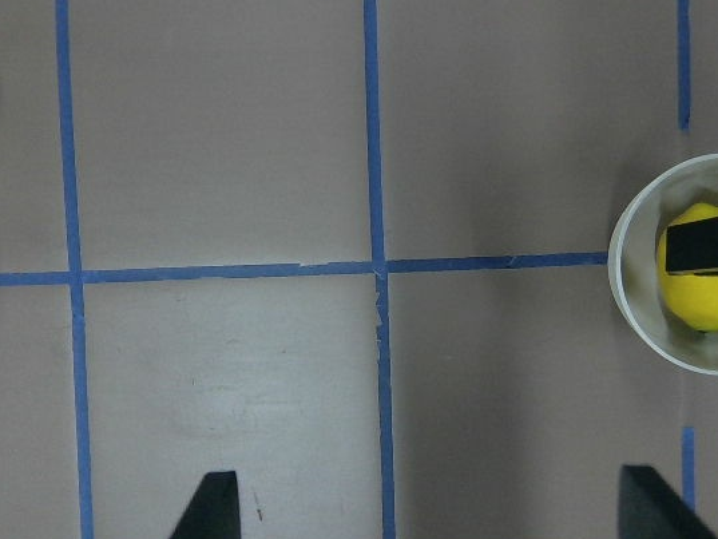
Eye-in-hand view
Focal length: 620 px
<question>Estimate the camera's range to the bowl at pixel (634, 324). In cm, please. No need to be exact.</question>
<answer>41</answer>
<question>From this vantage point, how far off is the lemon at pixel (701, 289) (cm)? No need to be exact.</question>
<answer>43</answer>
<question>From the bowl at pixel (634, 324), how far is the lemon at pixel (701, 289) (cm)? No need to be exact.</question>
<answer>6</answer>
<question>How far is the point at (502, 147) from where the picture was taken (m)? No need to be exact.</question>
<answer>0.48</answer>
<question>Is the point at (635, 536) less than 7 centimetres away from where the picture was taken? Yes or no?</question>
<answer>no</answer>
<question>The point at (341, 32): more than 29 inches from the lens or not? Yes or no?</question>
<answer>no</answer>
